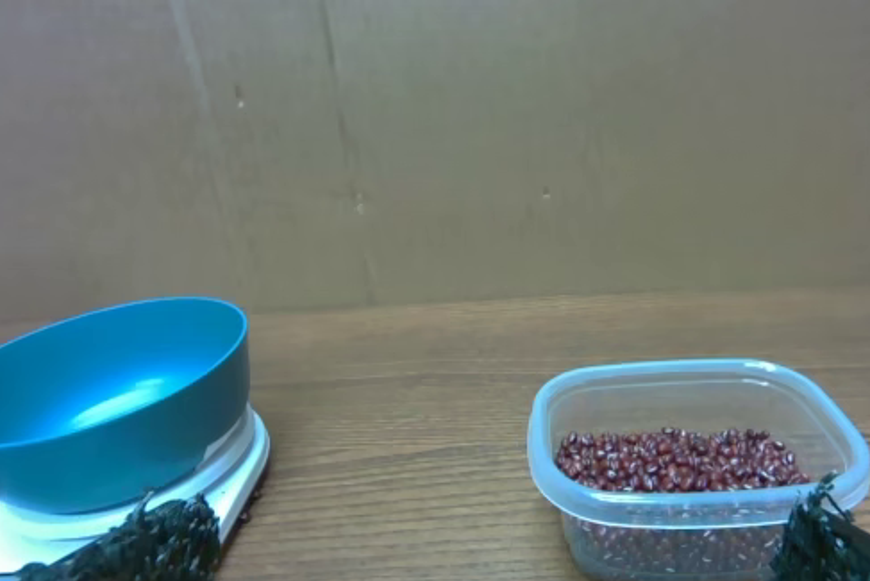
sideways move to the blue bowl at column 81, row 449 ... left 21 cm
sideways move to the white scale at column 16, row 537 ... left 27 cm
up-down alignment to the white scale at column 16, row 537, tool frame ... down 17 cm
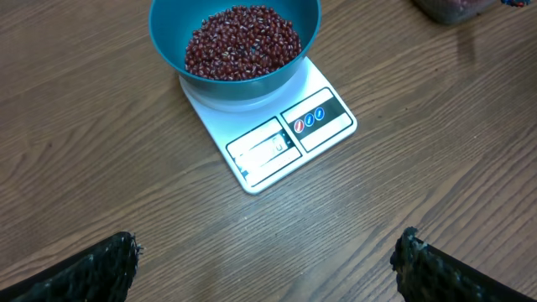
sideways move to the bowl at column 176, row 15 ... left 10 cm
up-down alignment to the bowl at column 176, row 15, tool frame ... up 8 cm
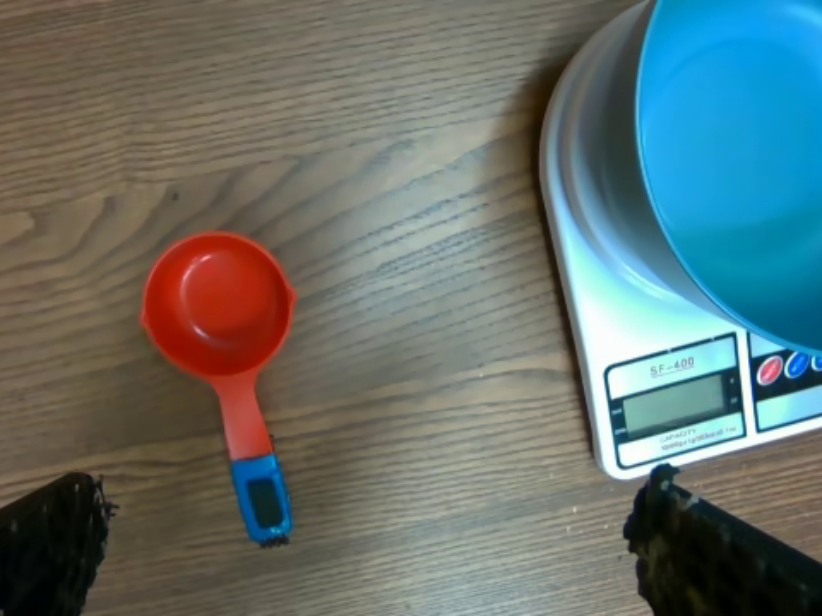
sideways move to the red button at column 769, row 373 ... right 19 cm
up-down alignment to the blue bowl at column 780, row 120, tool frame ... up 4 cm
